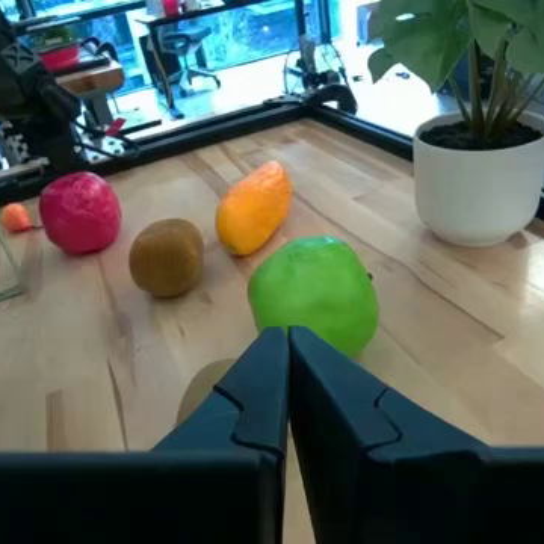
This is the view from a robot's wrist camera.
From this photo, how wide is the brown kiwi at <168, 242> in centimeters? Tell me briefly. 5.6cm, roughly.
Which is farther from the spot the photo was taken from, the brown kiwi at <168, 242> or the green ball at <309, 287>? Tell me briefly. I think the brown kiwi.
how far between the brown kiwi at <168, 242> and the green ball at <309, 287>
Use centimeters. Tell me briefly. Close to 14.8cm.
